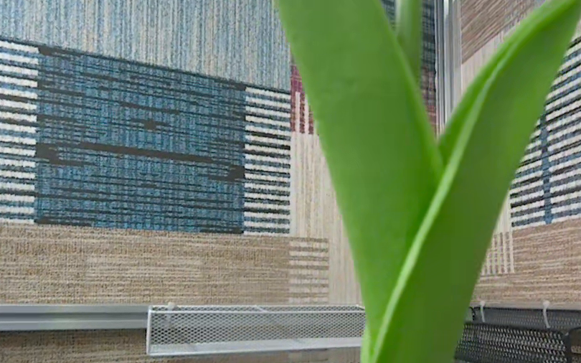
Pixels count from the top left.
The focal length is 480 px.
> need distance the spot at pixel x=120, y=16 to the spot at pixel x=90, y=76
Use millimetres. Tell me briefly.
Somewhere around 90 mm.
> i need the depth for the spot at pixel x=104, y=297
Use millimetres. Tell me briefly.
Roughly 697 mm.
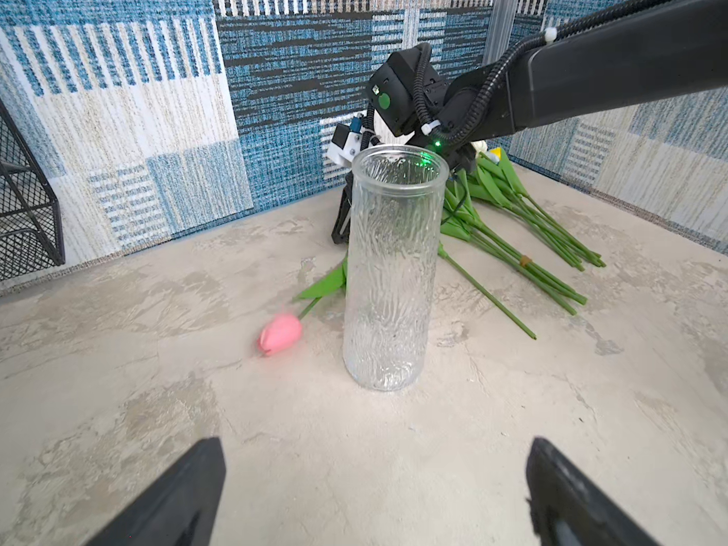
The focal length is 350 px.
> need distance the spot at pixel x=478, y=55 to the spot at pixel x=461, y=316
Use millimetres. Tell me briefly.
Somewhere around 597 mm.
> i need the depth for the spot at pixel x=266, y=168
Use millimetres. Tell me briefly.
Roughly 577 mm.
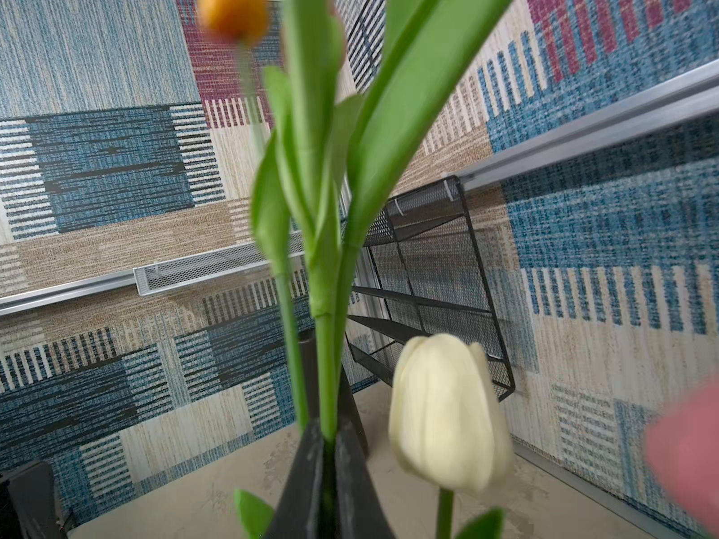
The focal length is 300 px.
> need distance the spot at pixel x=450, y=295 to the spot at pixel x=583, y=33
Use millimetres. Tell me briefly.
Somewhere around 368 mm.
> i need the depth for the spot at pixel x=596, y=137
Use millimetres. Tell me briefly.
Roughly 285 mm.
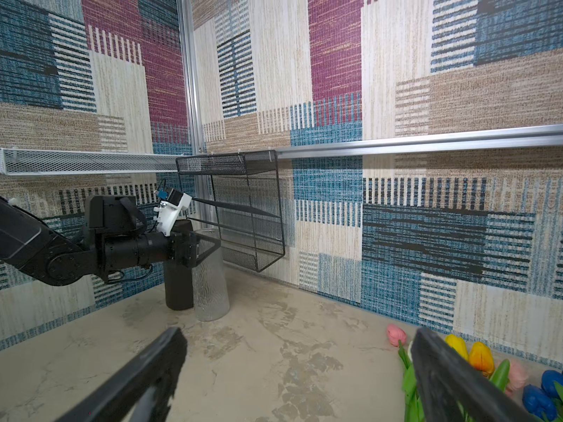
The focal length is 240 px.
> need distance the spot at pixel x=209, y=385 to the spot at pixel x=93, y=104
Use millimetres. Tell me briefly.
Somewhere around 743 mm.
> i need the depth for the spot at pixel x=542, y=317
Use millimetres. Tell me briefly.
Roughly 410 mm.
